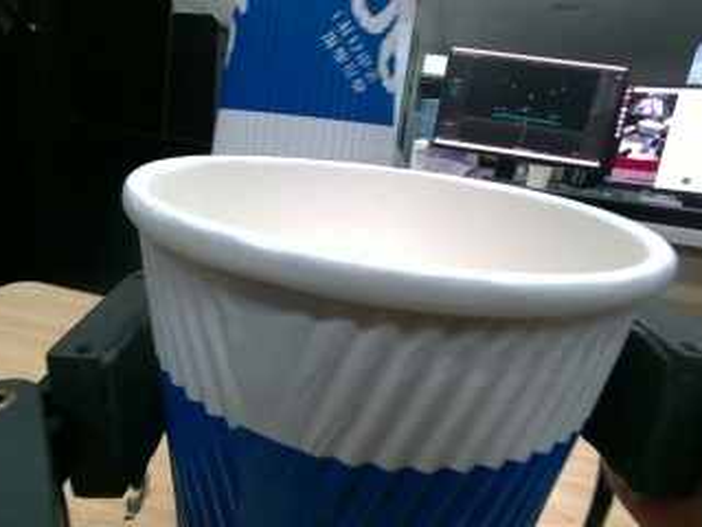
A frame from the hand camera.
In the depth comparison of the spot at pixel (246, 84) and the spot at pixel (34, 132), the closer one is the spot at pixel (246, 84).
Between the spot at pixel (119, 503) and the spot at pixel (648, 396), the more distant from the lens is the spot at pixel (119, 503).
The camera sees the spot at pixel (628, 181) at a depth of 174cm.
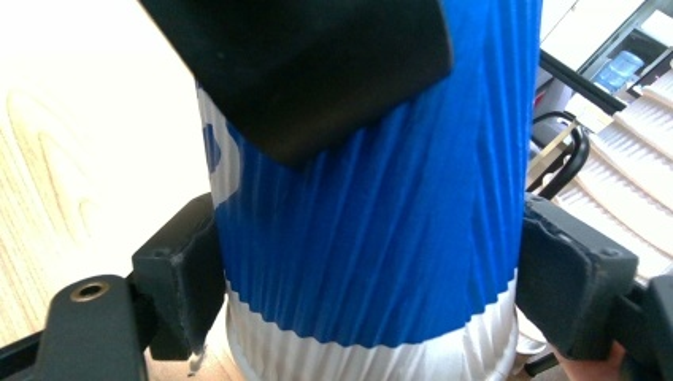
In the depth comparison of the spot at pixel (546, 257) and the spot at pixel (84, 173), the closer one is the spot at pixel (546, 257).
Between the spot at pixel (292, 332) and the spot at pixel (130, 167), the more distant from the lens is the spot at pixel (130, 167).
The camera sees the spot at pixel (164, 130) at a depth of 22cm.
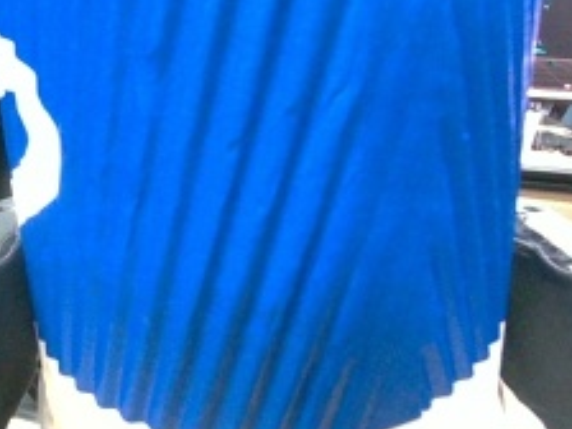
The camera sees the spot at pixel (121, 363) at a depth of 6cm.
